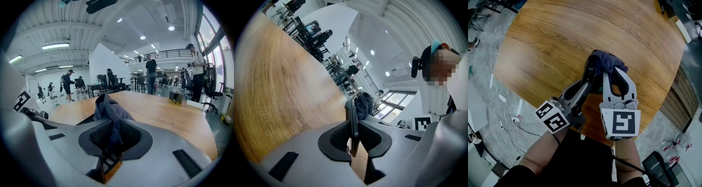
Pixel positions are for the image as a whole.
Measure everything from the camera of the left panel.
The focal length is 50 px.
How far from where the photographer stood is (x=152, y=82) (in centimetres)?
121.3

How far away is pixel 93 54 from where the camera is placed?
8.601 feet

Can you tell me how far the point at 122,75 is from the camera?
14.604ft

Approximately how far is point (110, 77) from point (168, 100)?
1.913m

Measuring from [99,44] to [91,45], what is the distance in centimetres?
125.0

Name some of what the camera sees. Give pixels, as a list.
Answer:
- small black box (177, 97)
- cloth (108, 109)

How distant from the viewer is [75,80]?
2451 mm

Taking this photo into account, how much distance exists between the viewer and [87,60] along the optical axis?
11.390 ft

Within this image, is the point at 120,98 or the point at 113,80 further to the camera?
the point at 113,80

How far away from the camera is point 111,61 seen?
3586mm

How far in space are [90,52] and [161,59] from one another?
18.831 ft

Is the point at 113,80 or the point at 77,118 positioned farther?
the point at 113,80

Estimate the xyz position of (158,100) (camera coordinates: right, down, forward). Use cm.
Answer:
(39.9, 7.6, 45.3)

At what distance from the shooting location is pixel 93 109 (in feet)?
1.225

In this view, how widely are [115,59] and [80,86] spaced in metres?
3.116

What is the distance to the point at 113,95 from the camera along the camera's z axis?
744 mm

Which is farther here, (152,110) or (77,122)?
(152,110)

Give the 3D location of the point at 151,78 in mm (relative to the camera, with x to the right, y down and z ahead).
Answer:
(841, -334, 1204)
